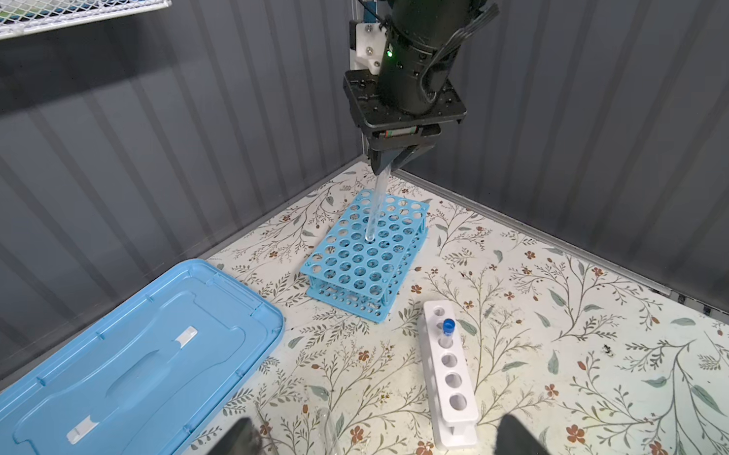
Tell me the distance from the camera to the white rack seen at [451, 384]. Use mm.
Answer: 354 mm
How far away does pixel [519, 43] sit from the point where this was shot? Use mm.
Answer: 511 mm
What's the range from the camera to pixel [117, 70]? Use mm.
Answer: 449 mm
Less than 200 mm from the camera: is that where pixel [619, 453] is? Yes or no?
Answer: no
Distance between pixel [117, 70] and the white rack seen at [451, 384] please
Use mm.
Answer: 550 mm
